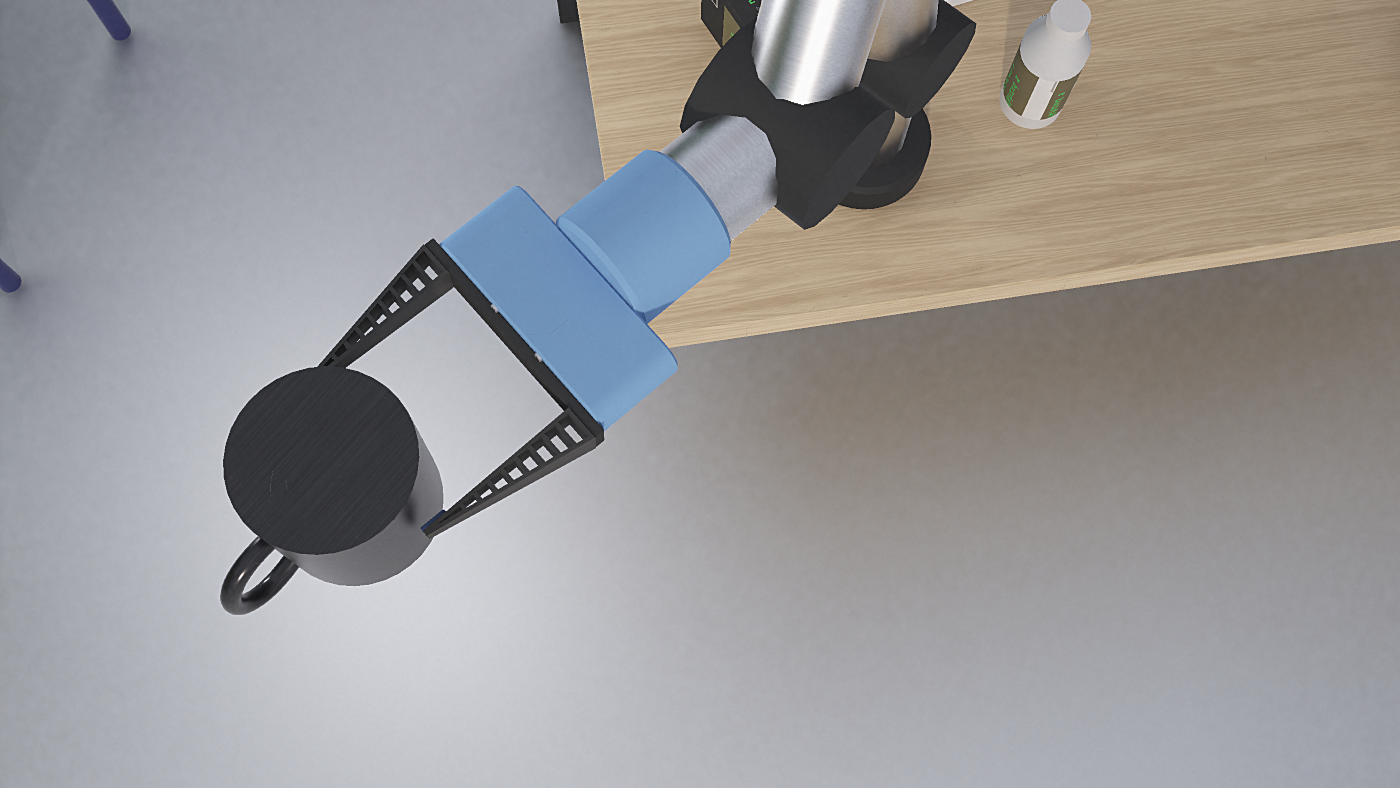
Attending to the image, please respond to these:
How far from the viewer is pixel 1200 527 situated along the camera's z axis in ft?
5.952

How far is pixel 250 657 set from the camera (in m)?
1.747

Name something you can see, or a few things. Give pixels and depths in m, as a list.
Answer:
- bottle (1047, 65): 1.100 m

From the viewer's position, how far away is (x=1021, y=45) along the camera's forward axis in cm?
111.9

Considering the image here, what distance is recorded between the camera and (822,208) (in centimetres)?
78.7

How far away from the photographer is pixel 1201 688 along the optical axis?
1.754 meters

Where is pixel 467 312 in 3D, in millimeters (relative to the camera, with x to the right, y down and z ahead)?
(-298, -104, 1885)

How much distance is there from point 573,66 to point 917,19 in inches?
44.82

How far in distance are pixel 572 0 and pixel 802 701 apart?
0.963m

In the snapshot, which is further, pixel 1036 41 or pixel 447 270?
pixel 1036 41

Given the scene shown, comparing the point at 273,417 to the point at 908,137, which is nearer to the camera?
the point at 273,417

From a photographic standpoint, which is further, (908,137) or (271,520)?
(908,137)

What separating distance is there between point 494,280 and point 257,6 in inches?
57.16

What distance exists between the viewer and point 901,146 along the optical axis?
113.5cm

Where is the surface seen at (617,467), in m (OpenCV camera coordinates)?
(-0.102, 0.091, 1.825)

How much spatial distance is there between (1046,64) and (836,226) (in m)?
0.198

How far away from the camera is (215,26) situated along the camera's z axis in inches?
78.95

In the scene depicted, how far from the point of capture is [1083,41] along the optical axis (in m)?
1.092
